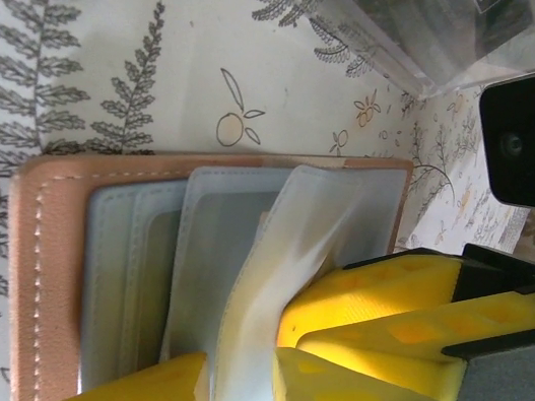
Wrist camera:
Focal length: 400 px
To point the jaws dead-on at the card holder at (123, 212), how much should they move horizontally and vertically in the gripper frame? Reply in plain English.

0.023 m left and 0.041 m up to line up with the card holder at (123, 212).

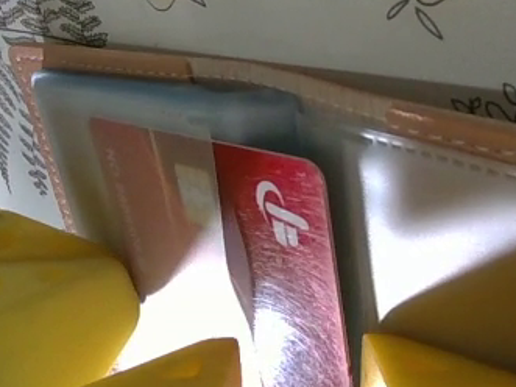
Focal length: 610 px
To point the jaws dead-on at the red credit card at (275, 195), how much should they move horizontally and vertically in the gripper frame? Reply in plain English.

0.004 m left and 0.026 m up to line up with the red credit card at (275, 195).

